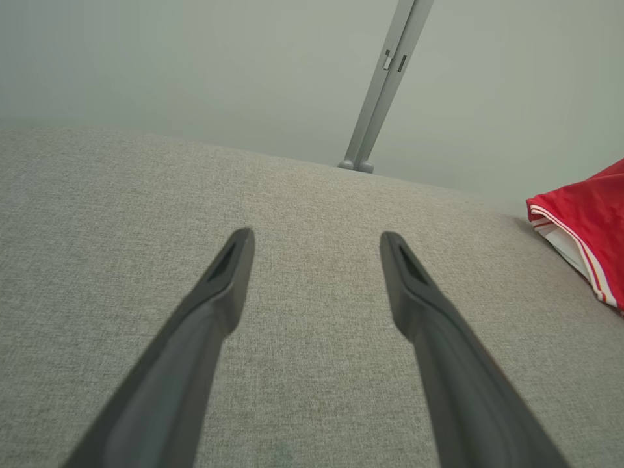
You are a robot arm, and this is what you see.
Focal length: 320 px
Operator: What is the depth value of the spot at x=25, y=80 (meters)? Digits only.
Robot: 0.57
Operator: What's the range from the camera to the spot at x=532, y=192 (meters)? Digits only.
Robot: 0.96
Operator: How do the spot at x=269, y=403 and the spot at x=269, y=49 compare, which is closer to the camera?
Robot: spot at x=269, y=403
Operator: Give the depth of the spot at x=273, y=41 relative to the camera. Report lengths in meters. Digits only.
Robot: 0.62
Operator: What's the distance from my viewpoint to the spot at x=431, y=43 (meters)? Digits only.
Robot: 0.67
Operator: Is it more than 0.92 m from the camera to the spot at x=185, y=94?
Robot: nope
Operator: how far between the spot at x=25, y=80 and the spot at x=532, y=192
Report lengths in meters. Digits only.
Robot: 1.29
